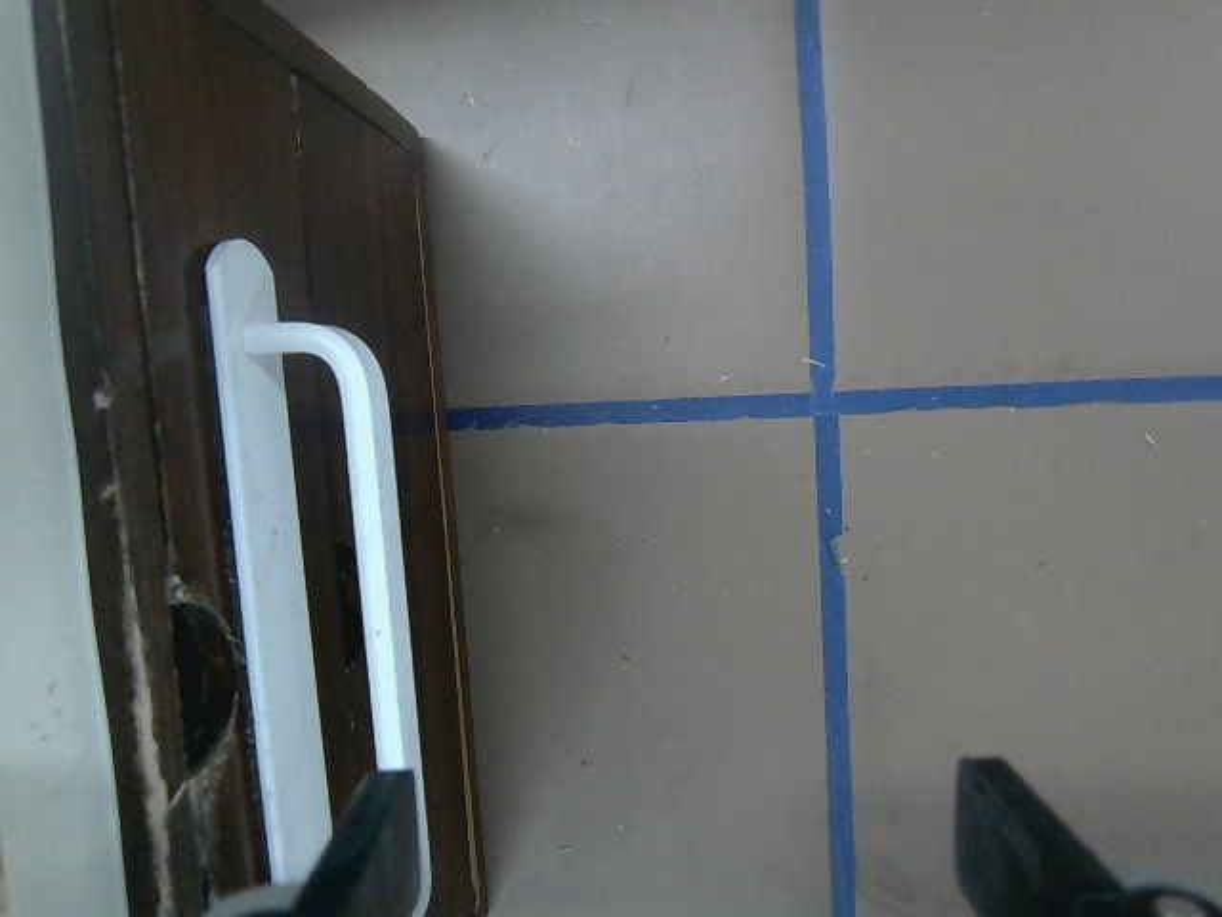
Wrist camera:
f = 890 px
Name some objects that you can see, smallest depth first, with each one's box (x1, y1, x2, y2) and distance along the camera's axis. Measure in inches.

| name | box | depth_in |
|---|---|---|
| dark brown wooden door | [34, 0, 483, 915] | 7.8 |
| white door handle | [206, 239, 432, 915] | 8.3 |

